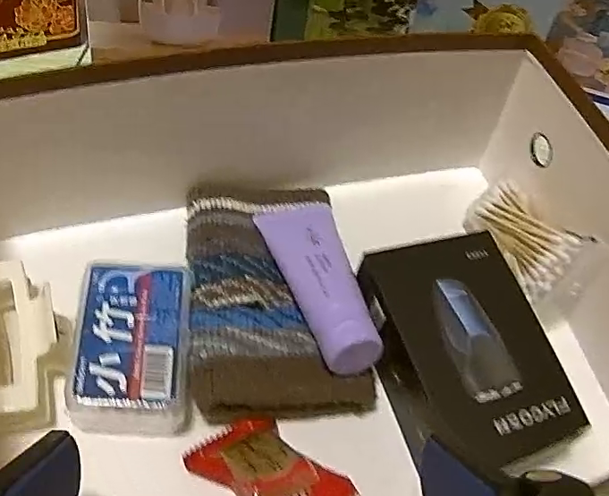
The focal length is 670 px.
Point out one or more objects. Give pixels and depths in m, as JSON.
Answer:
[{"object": "white-lined storage box", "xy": [232, 141], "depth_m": 0.369}, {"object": "cream hair clip", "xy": [9, 333], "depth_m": 0.305}, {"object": "purple tube", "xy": [321, 280], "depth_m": 0.338}]

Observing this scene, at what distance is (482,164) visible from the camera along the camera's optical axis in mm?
456

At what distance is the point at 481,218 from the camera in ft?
1.336

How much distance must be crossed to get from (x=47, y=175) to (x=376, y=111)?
19.0cm

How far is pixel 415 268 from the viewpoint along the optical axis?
1.134 feet

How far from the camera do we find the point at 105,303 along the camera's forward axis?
0.321 m

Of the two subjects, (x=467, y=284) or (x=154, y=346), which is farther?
(x=467, y=284)

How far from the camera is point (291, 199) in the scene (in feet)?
1.305

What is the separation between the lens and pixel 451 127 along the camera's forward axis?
1.378ft

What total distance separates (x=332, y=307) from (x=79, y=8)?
0.308 meters

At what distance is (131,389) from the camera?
295mm

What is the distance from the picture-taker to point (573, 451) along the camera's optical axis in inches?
13.17

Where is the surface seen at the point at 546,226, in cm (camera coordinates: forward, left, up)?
(37.7, -14.3, 1.4)

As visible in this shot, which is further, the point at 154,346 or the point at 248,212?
the point at 248,212

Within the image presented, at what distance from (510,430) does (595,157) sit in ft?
0.522

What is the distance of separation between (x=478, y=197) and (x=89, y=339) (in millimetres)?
249

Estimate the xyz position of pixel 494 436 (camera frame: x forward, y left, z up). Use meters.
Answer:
(0.291, -0.089, -0.085)

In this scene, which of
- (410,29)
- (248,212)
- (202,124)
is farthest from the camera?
(410,29)
